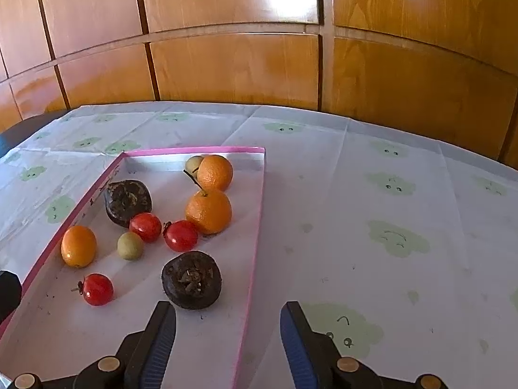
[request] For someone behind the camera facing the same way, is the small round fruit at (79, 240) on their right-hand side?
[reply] No
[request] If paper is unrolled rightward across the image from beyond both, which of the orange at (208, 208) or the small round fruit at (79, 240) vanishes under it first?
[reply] The small round fruit
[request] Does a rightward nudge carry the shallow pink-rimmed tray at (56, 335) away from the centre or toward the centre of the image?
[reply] Toward the centre
